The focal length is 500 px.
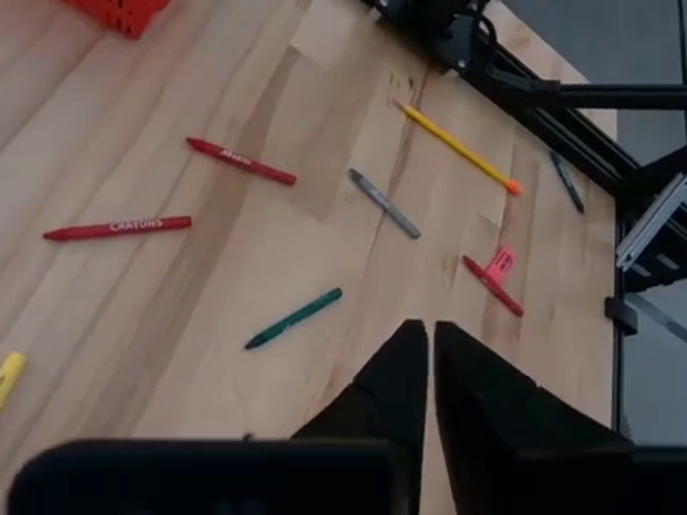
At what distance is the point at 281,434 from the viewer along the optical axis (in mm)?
349

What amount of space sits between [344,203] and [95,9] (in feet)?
0.747

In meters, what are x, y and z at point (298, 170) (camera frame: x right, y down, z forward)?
(-0.037, -0.073, 0.424)

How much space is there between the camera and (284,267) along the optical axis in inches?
15.38

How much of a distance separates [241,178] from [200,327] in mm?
121

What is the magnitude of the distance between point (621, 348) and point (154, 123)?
1.804 feet

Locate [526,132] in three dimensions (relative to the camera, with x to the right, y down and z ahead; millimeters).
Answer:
(232, -158, 608)

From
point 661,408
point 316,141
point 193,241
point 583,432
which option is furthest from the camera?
point 661,408

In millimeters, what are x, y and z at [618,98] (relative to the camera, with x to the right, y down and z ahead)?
(317, -183, 543)

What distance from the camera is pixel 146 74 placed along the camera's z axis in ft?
1.272

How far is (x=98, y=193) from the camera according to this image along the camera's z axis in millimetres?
344

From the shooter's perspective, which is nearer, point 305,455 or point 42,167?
point 305,455

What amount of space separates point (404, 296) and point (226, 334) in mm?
159

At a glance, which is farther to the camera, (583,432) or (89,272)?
(89,272)

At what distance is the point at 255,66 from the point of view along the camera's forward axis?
43.8cm

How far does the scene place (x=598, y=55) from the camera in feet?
8.643

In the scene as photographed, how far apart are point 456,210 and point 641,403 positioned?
189.5 cm

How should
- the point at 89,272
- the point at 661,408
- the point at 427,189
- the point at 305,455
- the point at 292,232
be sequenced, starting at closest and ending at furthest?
the point at 305,455 → the point at 89,272 → the point at 292,232 → the point at 427,189 → the point at 661,408

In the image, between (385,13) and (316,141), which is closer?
(316,141)

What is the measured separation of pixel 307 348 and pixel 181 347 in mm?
90

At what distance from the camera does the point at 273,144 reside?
42.2 cm

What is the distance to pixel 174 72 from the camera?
39.9 cm

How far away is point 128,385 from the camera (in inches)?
12.43
